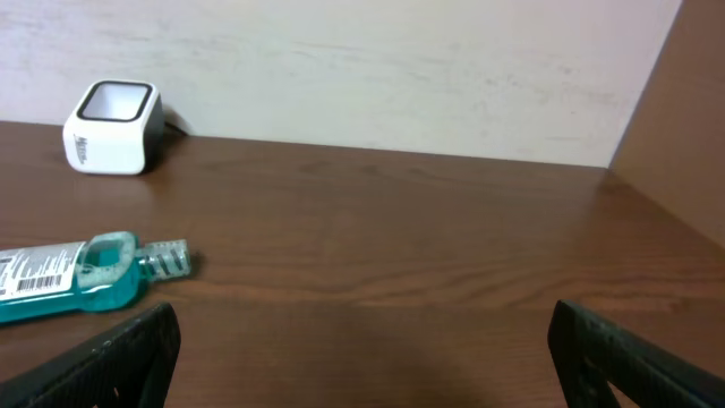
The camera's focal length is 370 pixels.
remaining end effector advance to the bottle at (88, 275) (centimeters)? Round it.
14
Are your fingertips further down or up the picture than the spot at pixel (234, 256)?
down
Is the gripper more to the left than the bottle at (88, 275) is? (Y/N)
N
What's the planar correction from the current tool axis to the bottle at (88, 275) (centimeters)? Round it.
20 left / 9 down
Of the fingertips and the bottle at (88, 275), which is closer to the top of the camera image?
the bottle at (88, 275)
